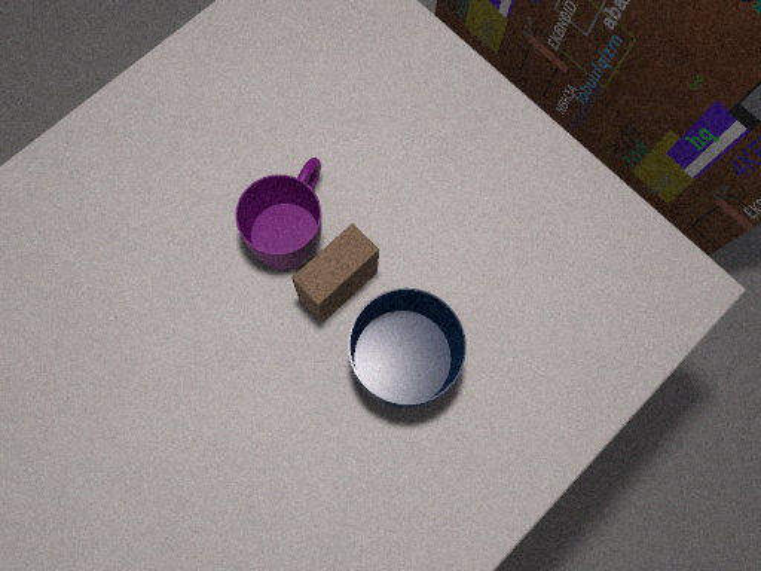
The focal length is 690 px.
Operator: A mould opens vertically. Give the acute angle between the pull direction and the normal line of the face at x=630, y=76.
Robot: 90 deg
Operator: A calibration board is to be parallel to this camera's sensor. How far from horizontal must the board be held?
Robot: 15 deg
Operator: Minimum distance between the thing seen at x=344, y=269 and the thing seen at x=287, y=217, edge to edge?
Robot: 1.6 centimetres
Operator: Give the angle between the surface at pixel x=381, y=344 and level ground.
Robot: 0 deg
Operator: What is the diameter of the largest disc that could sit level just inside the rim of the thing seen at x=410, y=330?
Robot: 9.4 centimetres
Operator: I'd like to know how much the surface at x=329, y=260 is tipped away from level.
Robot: 0 deg
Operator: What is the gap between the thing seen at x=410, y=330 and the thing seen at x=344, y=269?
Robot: 2.6 centimetres
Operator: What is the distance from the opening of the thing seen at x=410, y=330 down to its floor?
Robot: 6.3 centimetres
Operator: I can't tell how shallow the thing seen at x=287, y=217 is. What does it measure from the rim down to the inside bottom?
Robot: 5.5 centimetres
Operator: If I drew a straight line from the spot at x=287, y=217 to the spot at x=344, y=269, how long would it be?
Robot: 11.2 centimetres
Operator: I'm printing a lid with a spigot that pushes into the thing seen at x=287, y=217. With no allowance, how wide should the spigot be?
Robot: 7.1 centimetres
